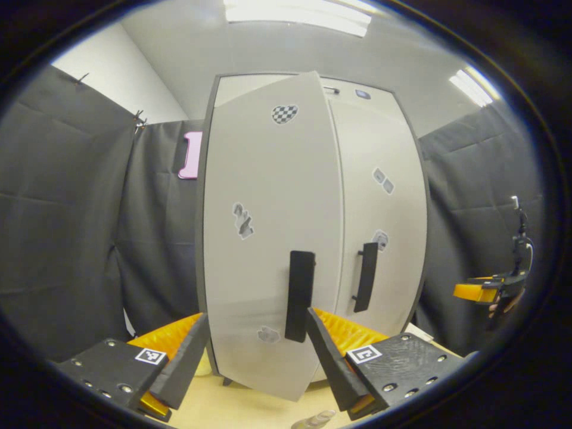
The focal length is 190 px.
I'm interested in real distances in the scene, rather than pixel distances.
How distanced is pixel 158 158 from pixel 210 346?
1029 mm

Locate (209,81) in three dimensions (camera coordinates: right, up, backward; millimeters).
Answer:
(-840, 1867, -1616)

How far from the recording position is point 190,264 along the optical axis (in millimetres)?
790

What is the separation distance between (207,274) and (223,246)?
0.081m

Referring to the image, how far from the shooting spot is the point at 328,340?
0.294 feet

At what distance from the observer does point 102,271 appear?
51.8 centimetres

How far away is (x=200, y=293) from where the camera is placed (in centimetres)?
33.9

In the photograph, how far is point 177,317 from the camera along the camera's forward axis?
718mm

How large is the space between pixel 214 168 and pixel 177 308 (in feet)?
2.788

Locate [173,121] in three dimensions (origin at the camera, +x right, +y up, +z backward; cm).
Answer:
(-66.5, 66.5, -87.9)

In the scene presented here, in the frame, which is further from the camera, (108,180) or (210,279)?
(108,180)

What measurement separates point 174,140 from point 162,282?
35.26 inches

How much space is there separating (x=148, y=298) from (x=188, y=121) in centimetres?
118.5

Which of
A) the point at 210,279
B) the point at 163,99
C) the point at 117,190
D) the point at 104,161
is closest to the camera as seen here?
the point at 210,279

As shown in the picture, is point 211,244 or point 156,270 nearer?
point 211,244

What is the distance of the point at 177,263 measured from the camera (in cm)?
76.9

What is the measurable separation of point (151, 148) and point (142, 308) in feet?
3.356

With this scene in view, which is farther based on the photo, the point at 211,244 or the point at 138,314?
the point at 138,314

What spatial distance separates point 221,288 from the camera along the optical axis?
0.326 m

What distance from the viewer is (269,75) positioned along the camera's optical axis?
379 millimetres

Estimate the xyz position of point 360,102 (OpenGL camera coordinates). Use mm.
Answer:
(209, 327, -386)

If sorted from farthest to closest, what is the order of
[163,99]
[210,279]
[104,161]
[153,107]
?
[163,99] → [153,107] → [104,161] → [210,279]

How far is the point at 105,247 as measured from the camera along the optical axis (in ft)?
1.883
